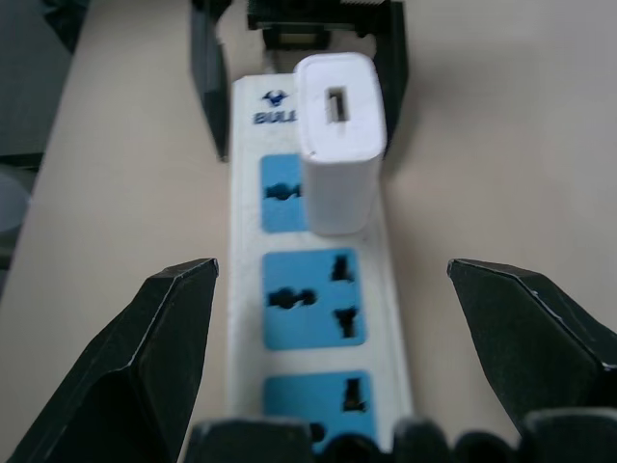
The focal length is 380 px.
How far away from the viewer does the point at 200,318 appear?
8.7cm

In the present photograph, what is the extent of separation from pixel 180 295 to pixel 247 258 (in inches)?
2.42

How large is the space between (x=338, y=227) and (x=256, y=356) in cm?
5.1

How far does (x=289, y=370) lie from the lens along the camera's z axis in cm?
12.1

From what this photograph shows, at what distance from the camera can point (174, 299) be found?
7.1 cm

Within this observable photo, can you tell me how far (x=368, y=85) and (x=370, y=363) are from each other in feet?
0.284

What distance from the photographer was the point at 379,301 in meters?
0.131

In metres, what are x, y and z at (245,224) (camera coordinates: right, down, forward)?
(-0.021, -0.003, 0.141)

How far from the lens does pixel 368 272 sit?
135 mm

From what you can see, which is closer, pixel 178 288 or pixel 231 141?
pixel 178 288

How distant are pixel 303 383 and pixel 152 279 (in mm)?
66

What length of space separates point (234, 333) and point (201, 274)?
0.044 metres

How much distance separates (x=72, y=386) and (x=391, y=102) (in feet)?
0.551

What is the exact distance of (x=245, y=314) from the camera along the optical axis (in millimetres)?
127

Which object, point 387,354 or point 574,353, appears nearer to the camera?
point 574,353

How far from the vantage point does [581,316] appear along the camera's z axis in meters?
0.066

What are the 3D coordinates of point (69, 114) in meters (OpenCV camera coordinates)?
(-0.124, -0.063, 0.201)

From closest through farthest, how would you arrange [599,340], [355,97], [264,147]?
[599,340] < [355,97] < [264,147]

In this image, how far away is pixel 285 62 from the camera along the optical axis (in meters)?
0.214

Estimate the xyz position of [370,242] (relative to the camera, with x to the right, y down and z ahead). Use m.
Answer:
(0.025, 0.004, 0.139)

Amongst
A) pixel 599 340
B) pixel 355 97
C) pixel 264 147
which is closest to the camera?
pixel 599 340

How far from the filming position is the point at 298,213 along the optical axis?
0.142 m

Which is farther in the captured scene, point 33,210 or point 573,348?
point 33,210
